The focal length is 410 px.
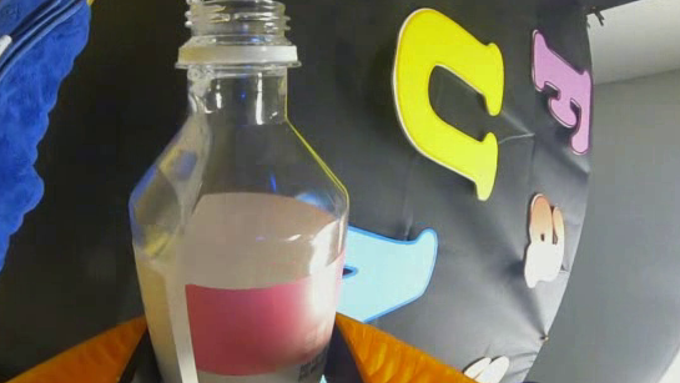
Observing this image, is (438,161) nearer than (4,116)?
No

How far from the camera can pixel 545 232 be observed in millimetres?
948

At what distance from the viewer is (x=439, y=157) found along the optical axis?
2.266ft

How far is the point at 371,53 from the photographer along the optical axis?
2.008 feet

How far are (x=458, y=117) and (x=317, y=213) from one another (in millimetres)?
681

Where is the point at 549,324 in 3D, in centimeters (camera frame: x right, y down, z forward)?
(65.3, 45.9, 101.9)

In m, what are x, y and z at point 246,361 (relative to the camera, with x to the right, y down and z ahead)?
(-0.022, 0.053, 0.098)

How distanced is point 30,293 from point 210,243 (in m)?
0.463

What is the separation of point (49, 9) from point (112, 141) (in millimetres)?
231

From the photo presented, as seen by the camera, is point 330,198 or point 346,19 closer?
point 330,198

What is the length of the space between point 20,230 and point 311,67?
47.1 centimetres

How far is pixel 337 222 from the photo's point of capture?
0.101m

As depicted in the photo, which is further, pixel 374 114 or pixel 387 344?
pixel 374 114

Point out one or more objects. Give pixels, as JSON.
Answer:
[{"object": "clear water bottle", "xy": [242, 247]}]

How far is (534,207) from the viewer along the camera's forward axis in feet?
2.977

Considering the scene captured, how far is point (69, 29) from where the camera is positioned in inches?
10.12

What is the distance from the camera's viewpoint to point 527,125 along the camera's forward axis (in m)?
0.852

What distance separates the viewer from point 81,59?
1.320ft
